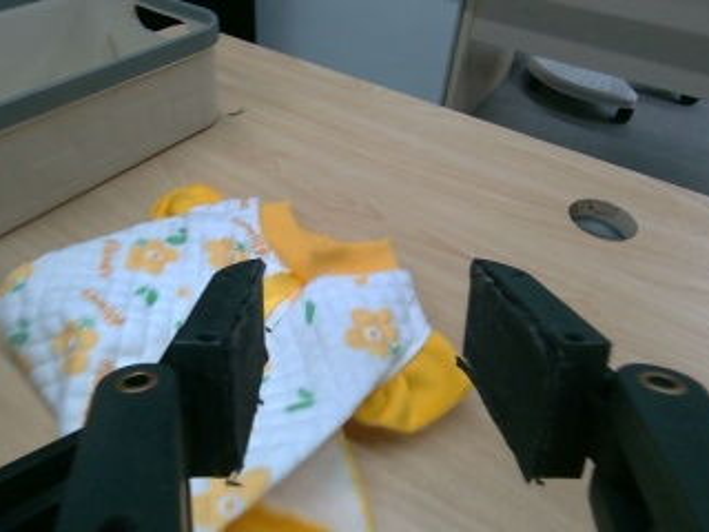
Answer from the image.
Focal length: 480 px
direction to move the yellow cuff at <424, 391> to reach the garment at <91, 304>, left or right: left
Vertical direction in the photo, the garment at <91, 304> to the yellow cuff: down.
